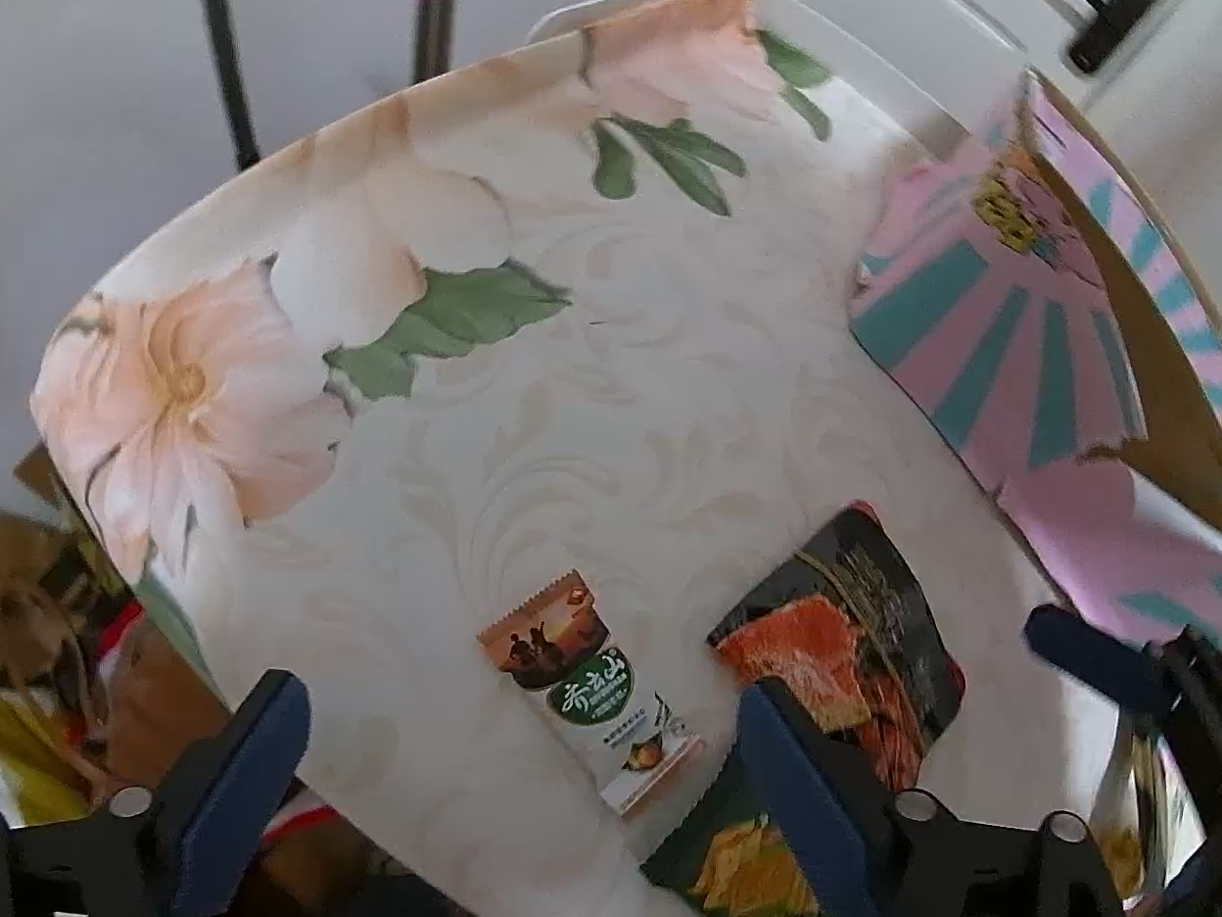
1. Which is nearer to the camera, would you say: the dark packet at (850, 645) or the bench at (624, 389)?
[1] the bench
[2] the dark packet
[2]
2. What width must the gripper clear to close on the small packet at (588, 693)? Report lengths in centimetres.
2.3cm
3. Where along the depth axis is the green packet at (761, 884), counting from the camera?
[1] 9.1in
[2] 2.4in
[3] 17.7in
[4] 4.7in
[4]
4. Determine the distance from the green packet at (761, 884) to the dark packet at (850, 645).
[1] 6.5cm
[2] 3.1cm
[1]
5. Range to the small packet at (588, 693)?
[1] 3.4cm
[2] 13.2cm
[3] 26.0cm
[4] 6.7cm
[2]
